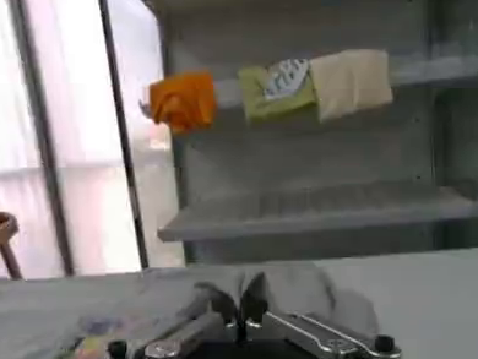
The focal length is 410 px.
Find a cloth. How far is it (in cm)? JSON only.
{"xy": [349, 71], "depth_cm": 104.3}
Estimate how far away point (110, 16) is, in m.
1.02
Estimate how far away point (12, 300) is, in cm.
58.8
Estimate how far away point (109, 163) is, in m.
1.85
